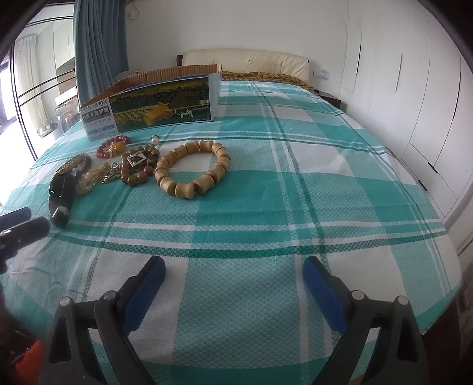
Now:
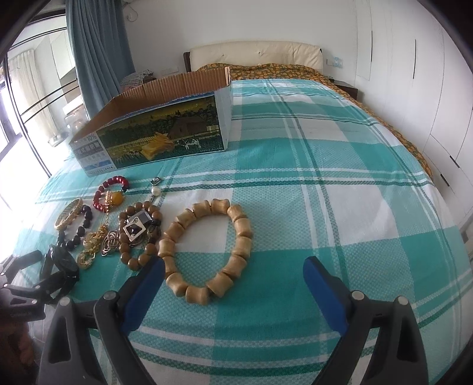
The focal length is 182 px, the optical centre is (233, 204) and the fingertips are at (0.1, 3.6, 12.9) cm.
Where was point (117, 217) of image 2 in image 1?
[119, 158]
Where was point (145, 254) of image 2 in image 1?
[143, 172]
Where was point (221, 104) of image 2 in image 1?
[212, 85]
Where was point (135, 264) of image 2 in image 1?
[134, 179]
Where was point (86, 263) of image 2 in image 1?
[86, 188]
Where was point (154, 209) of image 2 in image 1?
[153, 149]
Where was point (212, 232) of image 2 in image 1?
[199, 161]
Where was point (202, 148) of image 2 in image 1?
[194, 117]
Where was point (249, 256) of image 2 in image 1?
[227, 170]
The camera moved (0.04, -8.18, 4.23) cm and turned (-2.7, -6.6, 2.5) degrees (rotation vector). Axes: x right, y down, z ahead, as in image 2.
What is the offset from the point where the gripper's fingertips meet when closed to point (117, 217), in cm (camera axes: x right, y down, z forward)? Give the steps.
Same point in image 1: (119, 158)
Lens distortion: too large to triangulate
Depth by eye ~ 18.5 cm
Right of the camera ~ -13.8 cm
Down from the camera ~ 1.5 cm
From the fingertips = (right, down, depth) - fingertips = (-13.8, 1.5, 18.5) - (0.1, 3.6, 12.9) = (-13.9, -2.1, 5.6) cm
Between the fingers? no
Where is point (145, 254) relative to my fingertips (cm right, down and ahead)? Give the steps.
Same point in image 1: (143, 172)
Lens distortion: too large to triangulate
Depth by eye ~ 14.0 cm
Right of the camera ~ -7.6 cm
Down from the camera ~ 4.3 cm
From the fingertips = (right, down, depth) - fingertips = (-7.6, 4.3, 14.0) - (0.1, 3.6, 12.9) = (-7.7, 0.7, 1.1) cm
Between the fingers? no
